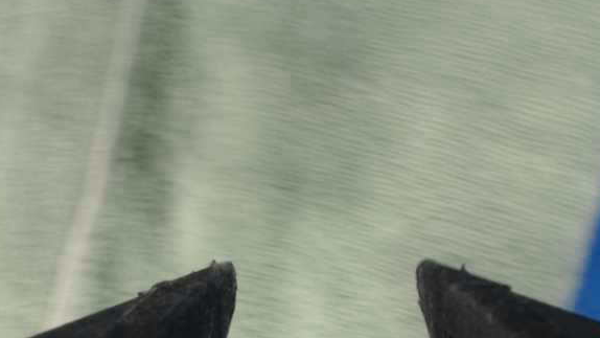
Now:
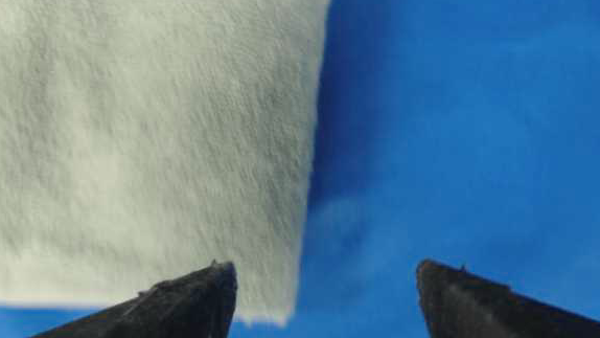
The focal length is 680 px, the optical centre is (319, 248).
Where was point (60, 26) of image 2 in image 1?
[307, 225]
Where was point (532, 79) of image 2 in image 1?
out of view
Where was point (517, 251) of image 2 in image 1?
out of view
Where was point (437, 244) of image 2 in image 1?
out of view
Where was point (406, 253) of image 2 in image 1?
out of view
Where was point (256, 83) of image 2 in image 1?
hidden
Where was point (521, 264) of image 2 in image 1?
out of view
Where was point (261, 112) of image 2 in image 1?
out of view
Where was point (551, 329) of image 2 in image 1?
on the gripper
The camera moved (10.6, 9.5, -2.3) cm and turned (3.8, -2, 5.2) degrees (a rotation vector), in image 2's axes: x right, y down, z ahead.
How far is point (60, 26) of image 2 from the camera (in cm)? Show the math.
Same point in image 1: (307, 225)
Lens distortion: small
With the camera's turn undone = (307, 225) rotated by (-3.8, 2, -5.2) degrees = (331, 270)
Disparity in x = 331 - 60 = 271 px
Pixels from centre = 331 - 319 = 12 px
Depth = (focal length * move right - pixels from centre * move ahead) / disparity = (680 * 10.6 - 12 * (-2.3)) / 271 = (7208 - (-27.6)) / 271 = 7235.6 / 271 = 26.7 cm
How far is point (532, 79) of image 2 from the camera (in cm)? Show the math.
Same point in image 1: out of view, so can't triangulate
Depth ≈ 29.7 cm
